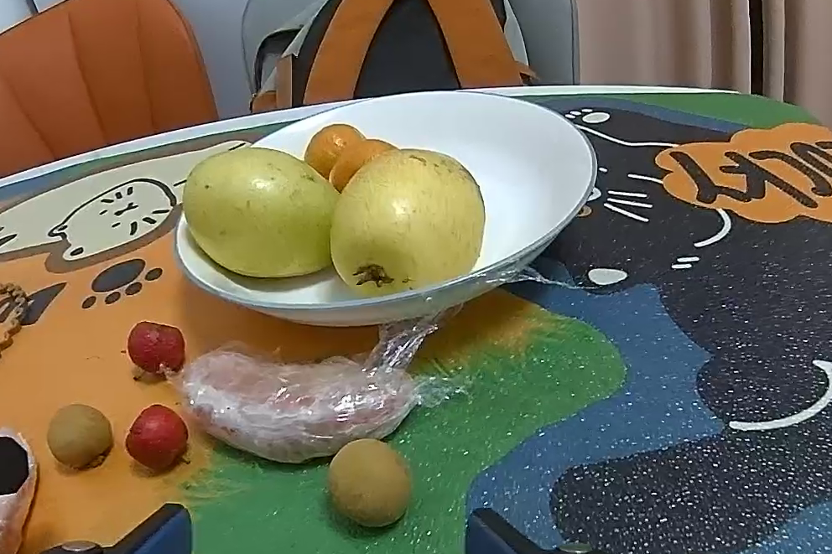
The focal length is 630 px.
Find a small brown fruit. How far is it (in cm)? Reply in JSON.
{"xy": [366, 473], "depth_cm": 19.1}
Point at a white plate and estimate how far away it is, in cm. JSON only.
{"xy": [529, 159], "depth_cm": 29.9}
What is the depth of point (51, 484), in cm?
25.5
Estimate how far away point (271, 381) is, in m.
0.23
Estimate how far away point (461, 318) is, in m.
0.26
